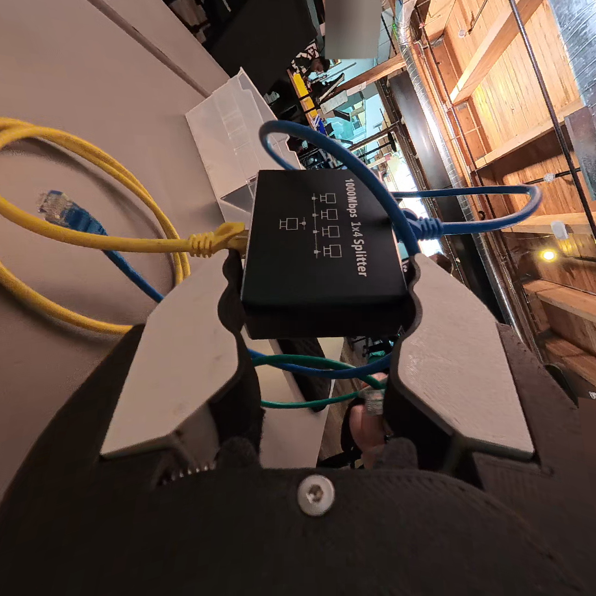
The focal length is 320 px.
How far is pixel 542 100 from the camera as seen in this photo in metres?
3.549

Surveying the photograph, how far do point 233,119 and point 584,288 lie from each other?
590.4cm

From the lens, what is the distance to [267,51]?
39.92 inches

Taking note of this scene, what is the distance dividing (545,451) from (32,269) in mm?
230

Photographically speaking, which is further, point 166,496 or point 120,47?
point 120,47

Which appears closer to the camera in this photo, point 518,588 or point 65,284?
point 518,588

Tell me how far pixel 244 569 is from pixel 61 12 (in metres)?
0.420

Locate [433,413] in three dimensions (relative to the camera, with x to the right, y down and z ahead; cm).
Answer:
(2.8, 2.3, 6.5)

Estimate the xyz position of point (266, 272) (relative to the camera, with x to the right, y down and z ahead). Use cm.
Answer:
(-1.1, -1.1, 12.0)

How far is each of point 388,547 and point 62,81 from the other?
13.68 inches

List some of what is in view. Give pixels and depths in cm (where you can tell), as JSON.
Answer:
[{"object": "yellow cord", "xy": [209, 241]}, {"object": "clear plastic bin", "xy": [230, 125]}, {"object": "black switch", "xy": [315, 256], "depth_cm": 12.2}, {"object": "blue cord", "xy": [426, 225]}]

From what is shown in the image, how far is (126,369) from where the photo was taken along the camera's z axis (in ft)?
0.267

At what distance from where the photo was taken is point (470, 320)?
8.6 cm

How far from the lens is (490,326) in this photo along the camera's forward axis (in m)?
0.083

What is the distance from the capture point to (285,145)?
23.27 inches

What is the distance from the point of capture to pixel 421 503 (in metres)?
0.050

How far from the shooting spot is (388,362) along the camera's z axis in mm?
164

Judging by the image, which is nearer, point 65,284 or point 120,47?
point 65,284
